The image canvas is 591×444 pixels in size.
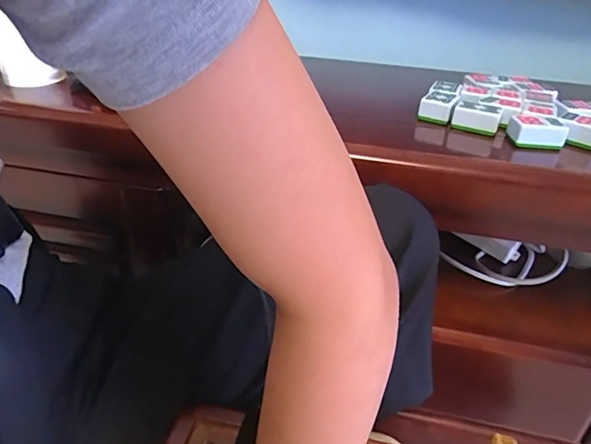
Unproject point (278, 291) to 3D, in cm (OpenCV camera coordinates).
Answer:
(-0.8, 3.2, 21.0)

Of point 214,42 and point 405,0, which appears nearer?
point 214,42

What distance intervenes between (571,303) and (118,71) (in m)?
0.660

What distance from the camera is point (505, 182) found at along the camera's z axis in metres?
0.441

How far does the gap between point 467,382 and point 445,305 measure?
100 mm

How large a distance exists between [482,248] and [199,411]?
1.609ft

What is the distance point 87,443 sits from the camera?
36.1 centimetres

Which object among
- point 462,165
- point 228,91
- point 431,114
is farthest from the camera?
point 431,114

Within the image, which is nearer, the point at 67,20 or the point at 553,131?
the point at 67,20

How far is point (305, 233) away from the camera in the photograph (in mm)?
192

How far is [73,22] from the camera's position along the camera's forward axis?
146 millimetres

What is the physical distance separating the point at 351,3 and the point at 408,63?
5.42 inches

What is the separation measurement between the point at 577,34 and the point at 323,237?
0.723m

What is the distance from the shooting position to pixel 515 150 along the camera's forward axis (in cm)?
47.4

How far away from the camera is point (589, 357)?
0.548m

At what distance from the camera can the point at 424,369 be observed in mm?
508

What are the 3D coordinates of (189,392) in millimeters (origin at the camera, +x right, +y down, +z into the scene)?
(-94, 150, 406)

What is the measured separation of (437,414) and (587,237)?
1.018ft

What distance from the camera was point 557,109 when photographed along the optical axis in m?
0.511

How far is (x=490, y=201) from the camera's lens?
46.6cm

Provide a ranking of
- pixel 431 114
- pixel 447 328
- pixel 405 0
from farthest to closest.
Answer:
pixel 405 0
pixel 447 328
pixel 431 114

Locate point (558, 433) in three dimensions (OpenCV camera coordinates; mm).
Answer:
(345, 277, 601)

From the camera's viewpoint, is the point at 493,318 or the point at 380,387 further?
the point at 493,318
